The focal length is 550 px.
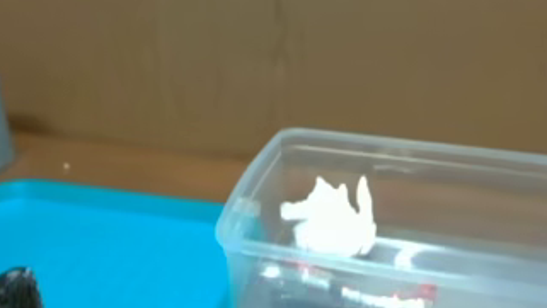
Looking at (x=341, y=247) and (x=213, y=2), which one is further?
(x=213, y=2)

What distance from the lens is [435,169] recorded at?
1.580ft

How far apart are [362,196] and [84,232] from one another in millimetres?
262

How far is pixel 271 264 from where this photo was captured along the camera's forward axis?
0.349 metres

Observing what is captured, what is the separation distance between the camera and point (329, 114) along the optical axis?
644mm

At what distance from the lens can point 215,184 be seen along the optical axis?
2.083 ft

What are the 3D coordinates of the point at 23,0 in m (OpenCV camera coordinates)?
(-0.310, -0.191, 0.686)

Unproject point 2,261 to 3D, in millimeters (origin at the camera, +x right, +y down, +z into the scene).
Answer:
(-231, 91, 496)

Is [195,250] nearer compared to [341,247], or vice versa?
[341,247]

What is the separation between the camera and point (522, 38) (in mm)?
555

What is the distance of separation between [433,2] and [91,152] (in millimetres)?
450

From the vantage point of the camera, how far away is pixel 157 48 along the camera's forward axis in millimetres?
665

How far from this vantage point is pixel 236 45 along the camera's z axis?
0.639 m

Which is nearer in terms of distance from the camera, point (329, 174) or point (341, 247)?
point (341, 247)

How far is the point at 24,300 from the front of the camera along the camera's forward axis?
0.095 m

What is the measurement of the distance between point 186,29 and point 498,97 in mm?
362

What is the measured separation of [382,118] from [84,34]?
1.238ft

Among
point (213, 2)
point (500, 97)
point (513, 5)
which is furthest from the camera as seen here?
point (213, 2)

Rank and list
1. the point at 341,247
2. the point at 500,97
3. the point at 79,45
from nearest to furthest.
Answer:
the point at 341,247
the point at 500,97
the point at 79,45

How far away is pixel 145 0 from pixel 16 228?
0.285m

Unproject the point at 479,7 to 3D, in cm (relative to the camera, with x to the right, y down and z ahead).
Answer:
(21.5, -15.3, 55.4)

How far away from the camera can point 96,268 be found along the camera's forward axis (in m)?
0.489

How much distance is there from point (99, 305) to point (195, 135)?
0.292 m
